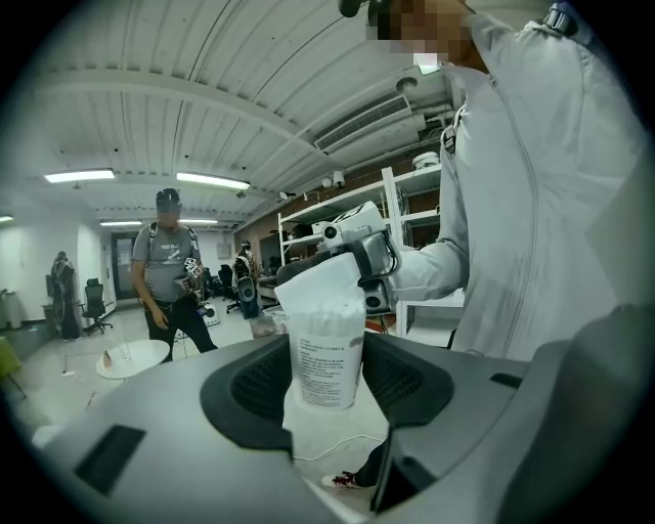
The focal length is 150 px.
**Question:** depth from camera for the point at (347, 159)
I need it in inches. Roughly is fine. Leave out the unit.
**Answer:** 91

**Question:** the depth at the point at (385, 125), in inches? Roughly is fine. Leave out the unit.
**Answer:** 62

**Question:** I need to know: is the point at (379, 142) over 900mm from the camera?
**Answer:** yes

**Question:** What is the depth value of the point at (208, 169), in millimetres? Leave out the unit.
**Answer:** 2312

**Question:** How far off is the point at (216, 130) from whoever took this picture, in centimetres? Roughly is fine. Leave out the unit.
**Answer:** 151

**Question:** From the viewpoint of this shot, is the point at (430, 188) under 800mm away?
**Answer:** no

